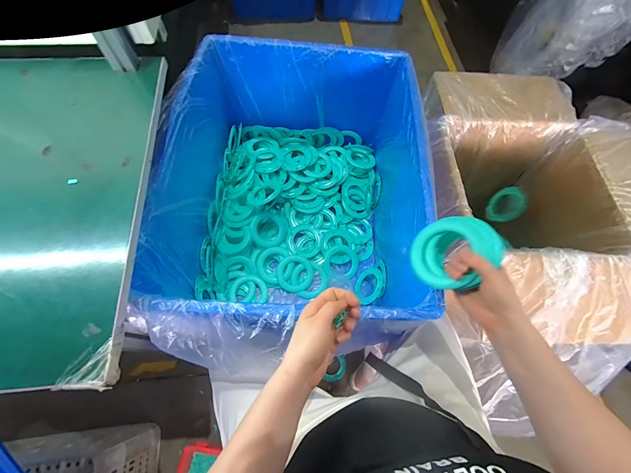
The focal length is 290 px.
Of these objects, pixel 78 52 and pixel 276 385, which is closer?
pixel 276 385

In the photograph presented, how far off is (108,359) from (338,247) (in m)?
0.618

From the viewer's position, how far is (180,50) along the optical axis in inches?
55.09

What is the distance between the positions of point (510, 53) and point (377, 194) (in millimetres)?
1226

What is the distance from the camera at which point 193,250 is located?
29.02 inches

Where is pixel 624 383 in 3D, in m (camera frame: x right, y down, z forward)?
(1.184, 0.562, 1.110)

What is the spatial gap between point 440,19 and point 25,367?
8.622 ft

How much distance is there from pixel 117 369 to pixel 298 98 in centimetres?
80.8

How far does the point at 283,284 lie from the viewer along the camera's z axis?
833mm

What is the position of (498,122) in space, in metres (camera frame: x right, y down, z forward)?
(0.465, -0.289, 0.736)

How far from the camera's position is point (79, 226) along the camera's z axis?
44.4 centimetres

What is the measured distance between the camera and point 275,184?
0.906m

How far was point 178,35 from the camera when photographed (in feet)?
4.568

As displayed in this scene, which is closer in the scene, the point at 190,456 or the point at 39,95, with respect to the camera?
the point at 39,95

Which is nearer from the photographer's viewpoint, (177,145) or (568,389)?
(568,389)

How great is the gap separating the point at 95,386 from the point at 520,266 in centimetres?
71.6

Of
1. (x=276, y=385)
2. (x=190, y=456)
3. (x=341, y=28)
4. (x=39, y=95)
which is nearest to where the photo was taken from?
(x=276, y=385)

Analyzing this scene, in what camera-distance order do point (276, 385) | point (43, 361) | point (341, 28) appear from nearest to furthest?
point (276, 385), point (43, 361), point (341, 28)

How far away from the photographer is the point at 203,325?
0.460 meters

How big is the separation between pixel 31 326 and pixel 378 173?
2.847 ft

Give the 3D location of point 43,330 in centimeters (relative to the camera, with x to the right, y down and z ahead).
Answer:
(-35.5, 12.3, 37.8)

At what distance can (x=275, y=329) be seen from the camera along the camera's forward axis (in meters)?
0.445

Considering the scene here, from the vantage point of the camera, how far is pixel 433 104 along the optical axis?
0.773 metres
